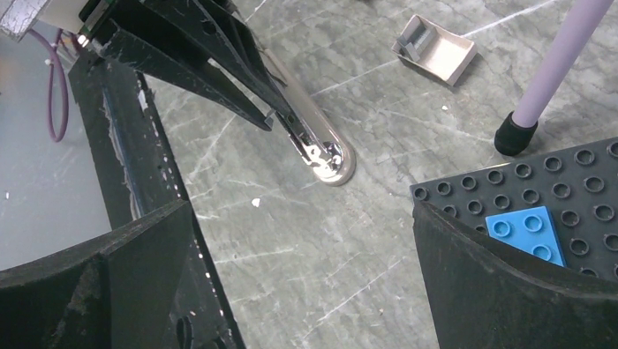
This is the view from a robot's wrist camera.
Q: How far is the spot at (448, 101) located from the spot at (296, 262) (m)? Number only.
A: 0.175
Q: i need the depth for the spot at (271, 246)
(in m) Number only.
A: 0.338
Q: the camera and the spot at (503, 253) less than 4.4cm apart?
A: no
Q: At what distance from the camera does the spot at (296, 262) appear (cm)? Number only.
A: 32.2
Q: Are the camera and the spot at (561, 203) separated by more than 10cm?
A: yes
